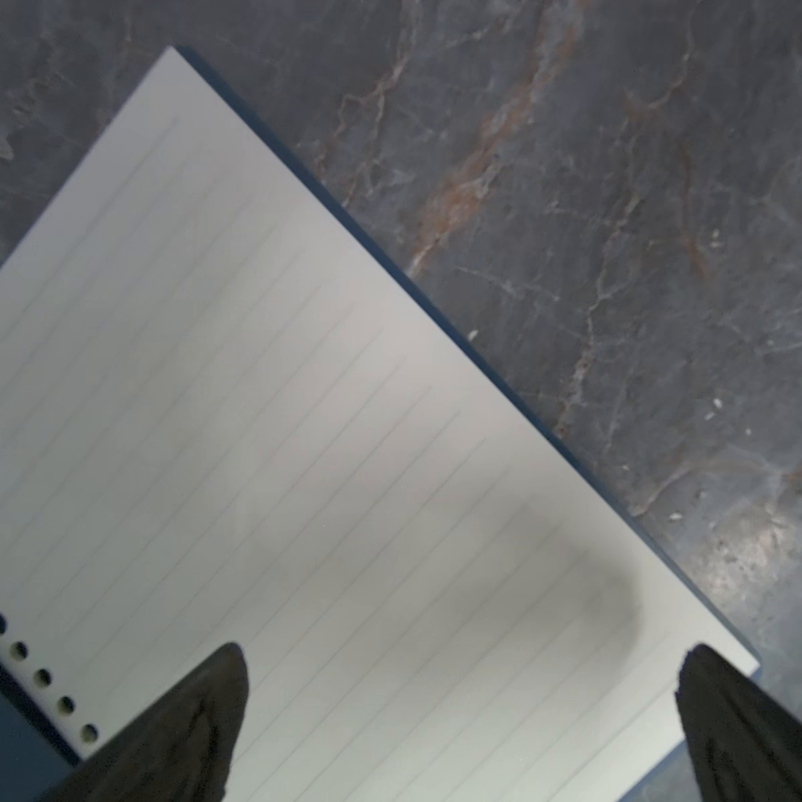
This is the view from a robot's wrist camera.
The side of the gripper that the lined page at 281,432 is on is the left.
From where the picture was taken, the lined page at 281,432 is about twelve centimetres away.
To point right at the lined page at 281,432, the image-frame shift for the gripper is up.
